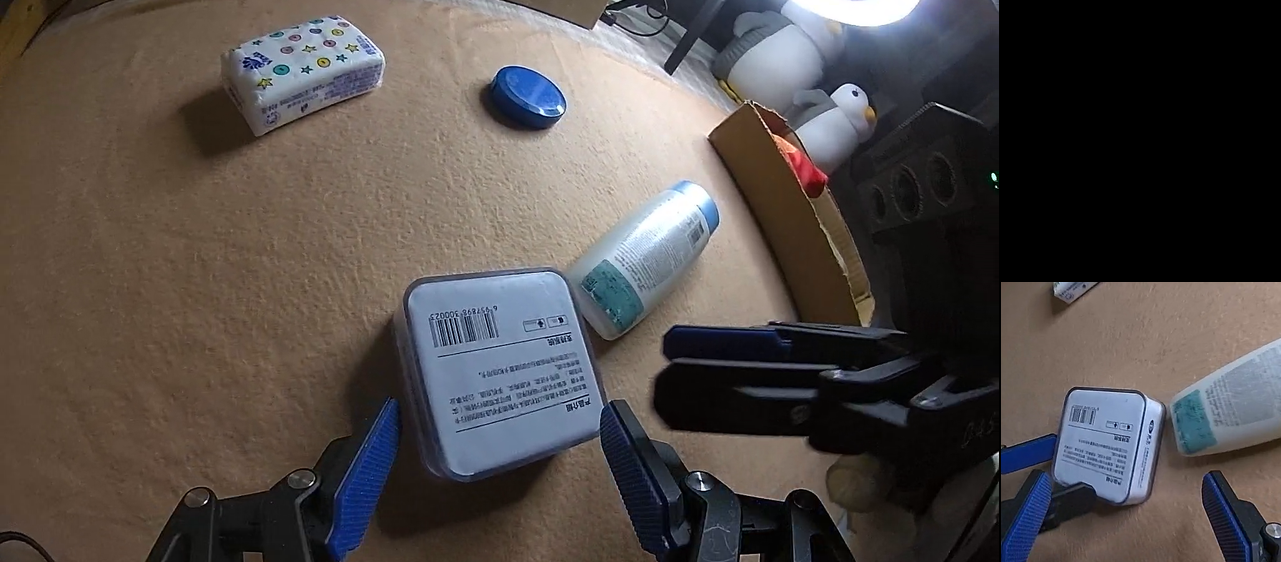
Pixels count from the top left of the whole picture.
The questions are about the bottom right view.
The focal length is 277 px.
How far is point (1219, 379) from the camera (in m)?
0.13
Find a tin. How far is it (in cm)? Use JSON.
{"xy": [1097, 443], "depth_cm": 16.3}
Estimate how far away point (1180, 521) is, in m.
0.15
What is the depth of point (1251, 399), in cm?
12.0
